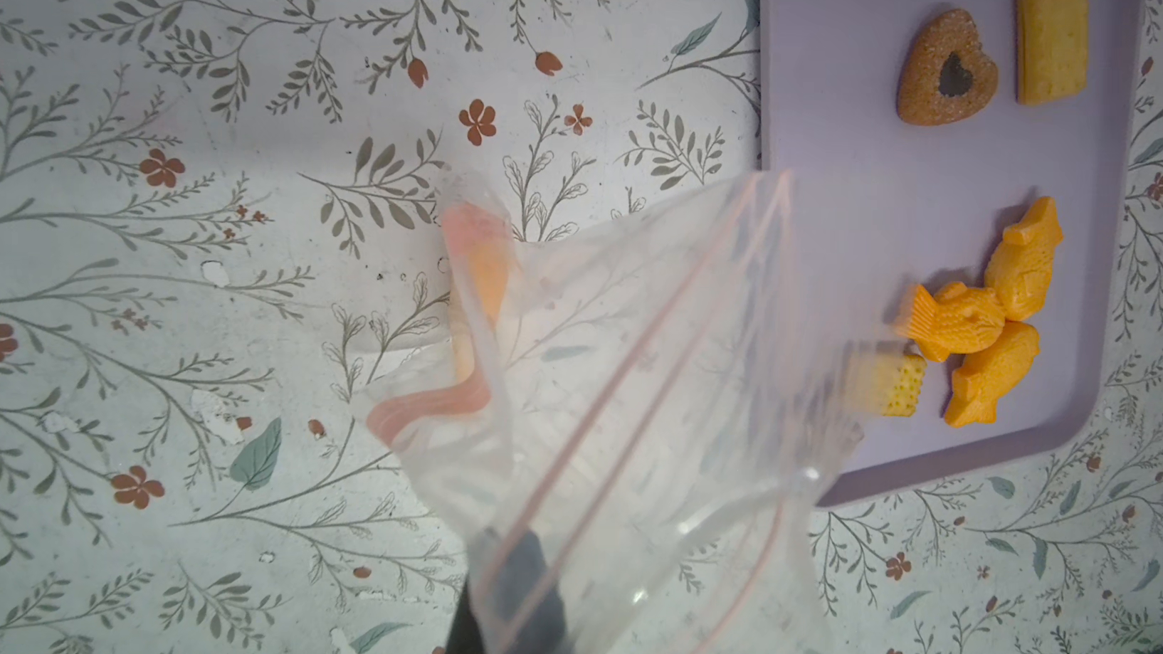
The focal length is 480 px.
### How wide does the hand have to open to take the brown cookie @ (948, 83)?
Options: 4.4 cm | 3.0 cm | 6.4 cm | 9.4 cm
4.4 cm

### How far is the brown cookie @ (948, 83) from me, looking through this camera?
Options: 89.4 cm | 45.2 cm | 22.8 cm
22.8 cm

### What depth would a depth sensor at the camera report for the yellow rectangular biscuit @ (1053, 3)?
Options: 23.1 cm | 6.5 cm | 15.1 cm | 9.9 cm
23.1 cm

